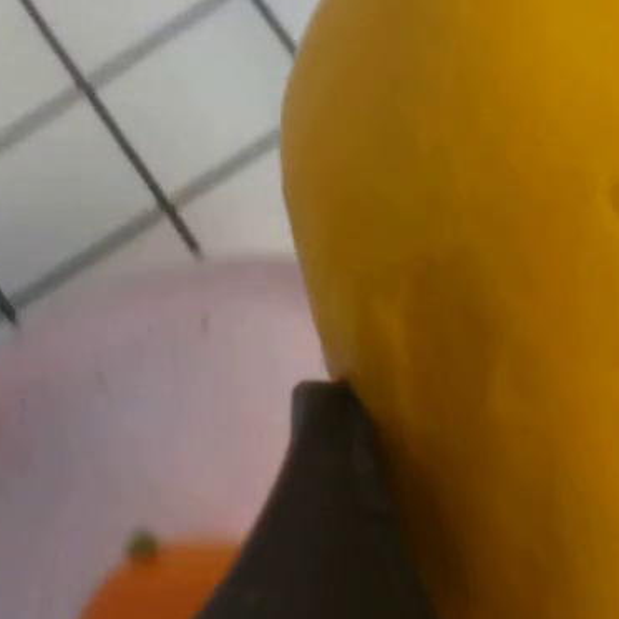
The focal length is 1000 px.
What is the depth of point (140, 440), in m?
0.23
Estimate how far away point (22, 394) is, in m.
0.23
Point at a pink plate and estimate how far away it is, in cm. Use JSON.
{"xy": [128, 414], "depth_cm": 23.4}
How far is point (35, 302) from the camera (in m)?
0.24
